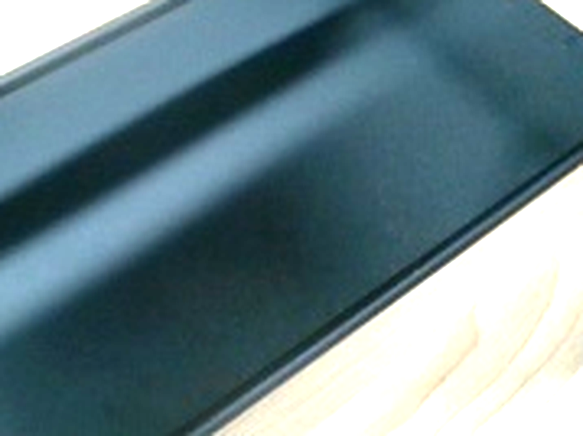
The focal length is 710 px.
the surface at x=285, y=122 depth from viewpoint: 32.5 cm.
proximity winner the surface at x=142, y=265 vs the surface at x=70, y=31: The surface at x=142, y=265.
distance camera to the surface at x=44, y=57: 32.2 cm.
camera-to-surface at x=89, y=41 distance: 33.0 cm.
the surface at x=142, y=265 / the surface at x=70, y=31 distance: 14.4 cm.
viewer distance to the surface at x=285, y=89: 33.4 cm.
